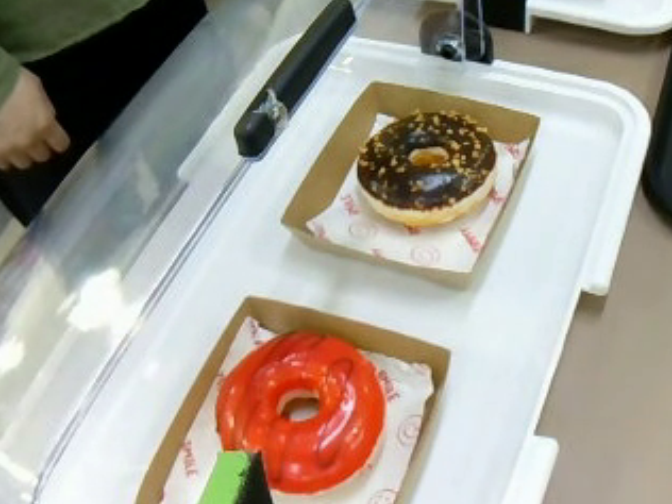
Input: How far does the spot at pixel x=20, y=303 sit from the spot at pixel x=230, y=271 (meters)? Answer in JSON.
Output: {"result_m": 0.215}
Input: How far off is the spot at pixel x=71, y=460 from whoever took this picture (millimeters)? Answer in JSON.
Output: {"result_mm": 441}
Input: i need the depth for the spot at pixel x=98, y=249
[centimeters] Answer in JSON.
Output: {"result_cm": 30.4}
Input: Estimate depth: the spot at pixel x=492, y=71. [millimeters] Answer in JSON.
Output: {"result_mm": 562}
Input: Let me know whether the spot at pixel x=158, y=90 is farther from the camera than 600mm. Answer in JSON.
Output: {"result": false}
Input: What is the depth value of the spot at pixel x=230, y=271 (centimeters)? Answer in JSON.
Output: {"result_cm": 50.8}
